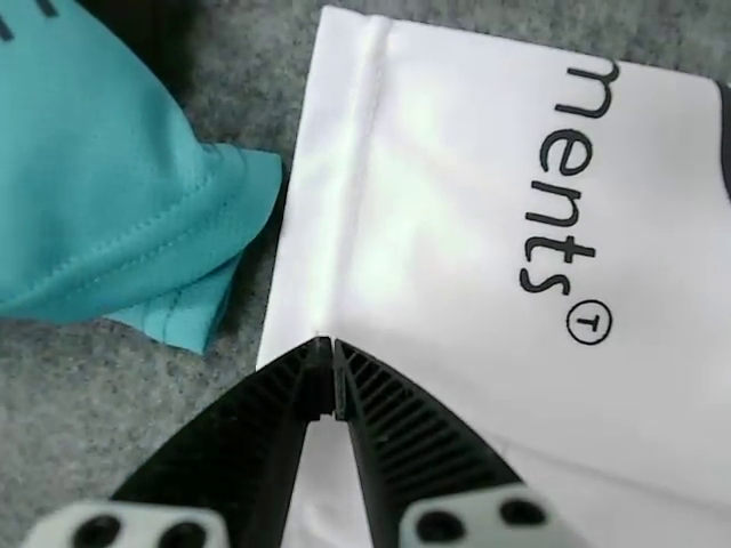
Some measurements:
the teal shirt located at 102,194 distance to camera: 11cm
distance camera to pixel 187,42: 14cm
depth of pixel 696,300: 13cm
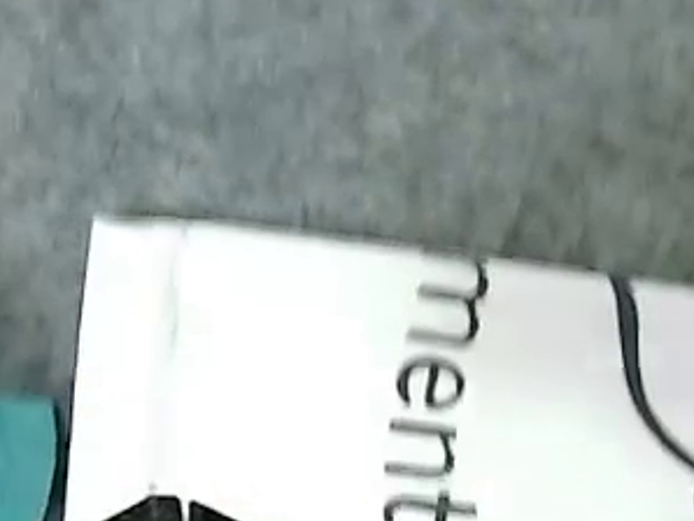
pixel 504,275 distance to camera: 21cm
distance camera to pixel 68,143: 20cm
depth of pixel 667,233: 21cm
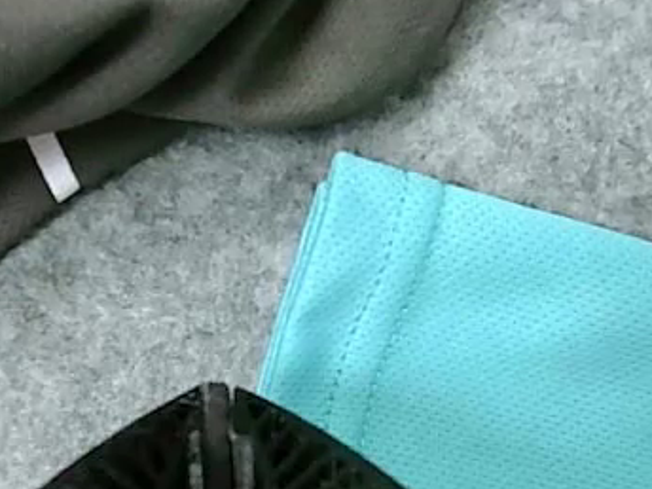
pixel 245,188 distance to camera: 15cm
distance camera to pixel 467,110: 16cm
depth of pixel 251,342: 15cm
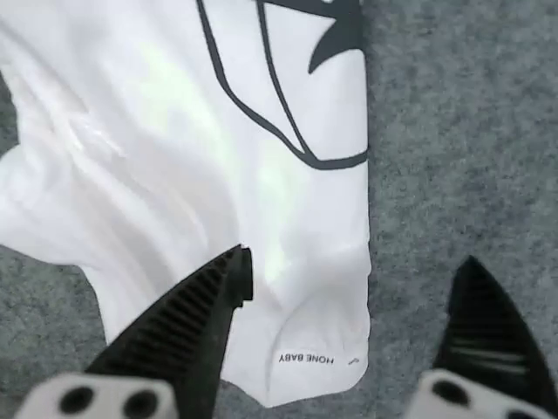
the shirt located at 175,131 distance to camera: 16cm
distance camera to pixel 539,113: 16cm
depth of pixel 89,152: 17cm
